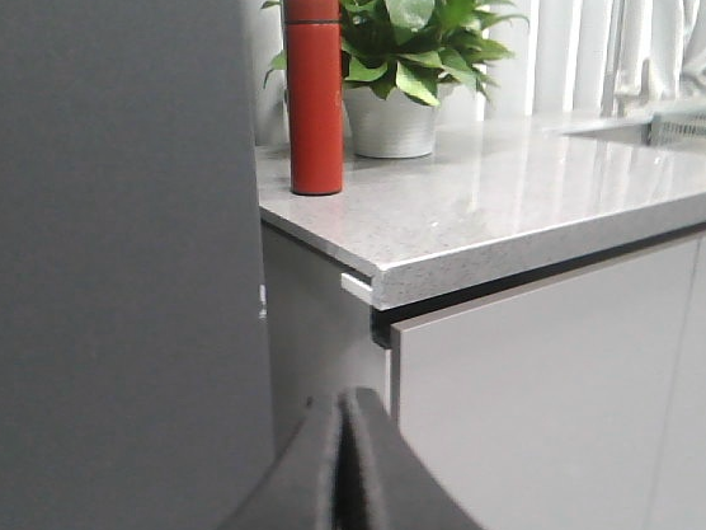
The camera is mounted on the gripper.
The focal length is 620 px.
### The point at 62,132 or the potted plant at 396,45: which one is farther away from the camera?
The potted plant at 396,45

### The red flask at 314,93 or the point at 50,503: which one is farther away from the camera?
The red flask at 314,93

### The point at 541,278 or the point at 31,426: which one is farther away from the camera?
The point at 541,278

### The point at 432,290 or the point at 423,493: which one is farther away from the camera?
The point at 432,290

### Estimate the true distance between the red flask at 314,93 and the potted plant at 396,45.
~200 mm

